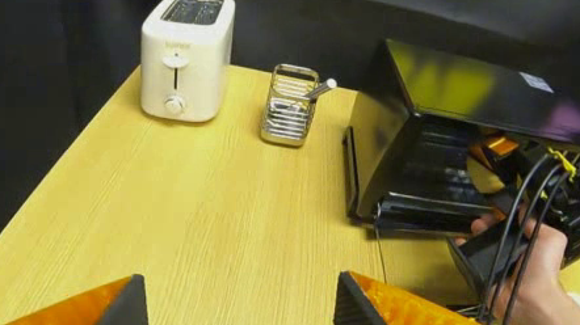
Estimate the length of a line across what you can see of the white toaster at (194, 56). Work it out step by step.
Real span ~ 11.9 cm
Endpoints: (142, 52), (229, 60)
Span in pixels = sqrt((229 - 142)**2 + (60 - 52)**2) = 87 px
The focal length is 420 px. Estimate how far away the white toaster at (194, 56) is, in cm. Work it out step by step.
Depth = focal length * real span / span in pixels = 420 * 11.9 / 87 = 57.4 cm
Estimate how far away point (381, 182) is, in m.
0.451
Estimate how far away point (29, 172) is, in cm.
85.9
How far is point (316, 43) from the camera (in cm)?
86.0
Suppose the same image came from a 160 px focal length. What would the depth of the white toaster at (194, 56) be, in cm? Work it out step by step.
Depth = focal length * real span / span in pixels = 160 * 11.9 / 87 = 21.9 cm
